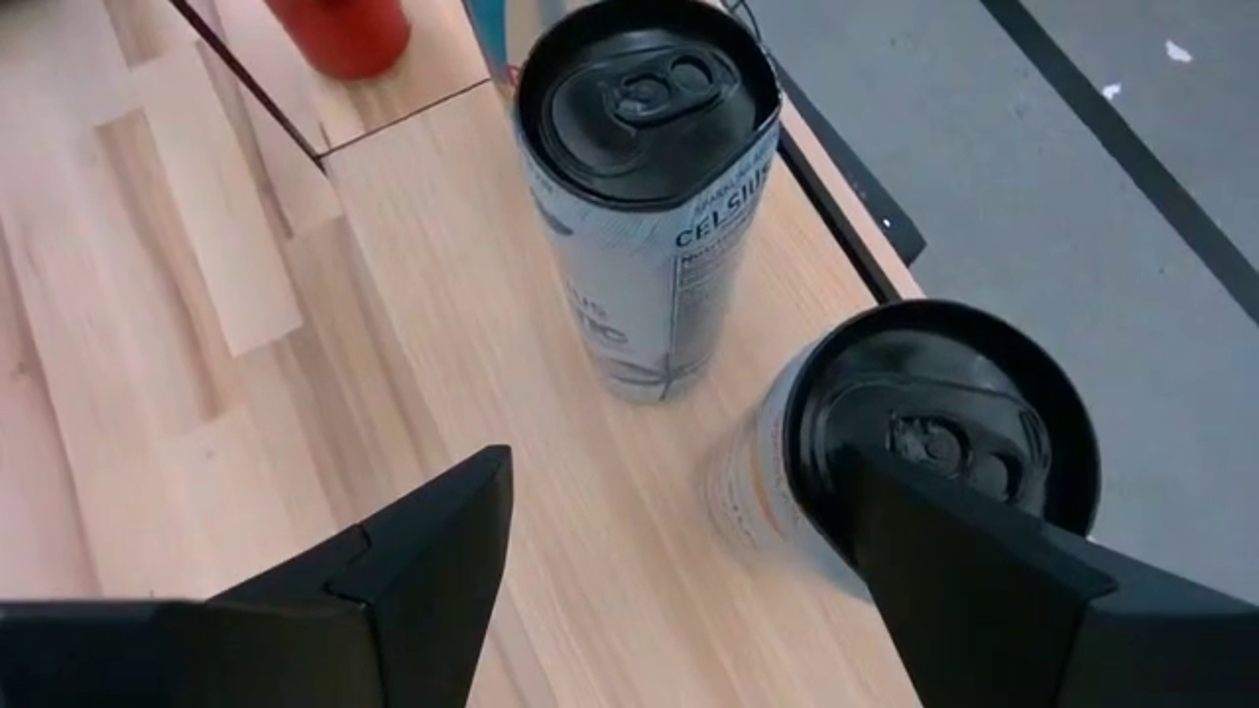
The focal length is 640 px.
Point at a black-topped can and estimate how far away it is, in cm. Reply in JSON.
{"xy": [650, 99], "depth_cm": 13.4}
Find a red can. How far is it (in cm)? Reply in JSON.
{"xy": [351, 32], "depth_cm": 33.6}
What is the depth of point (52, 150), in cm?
36.8
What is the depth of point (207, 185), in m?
0.359
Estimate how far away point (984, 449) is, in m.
0.110
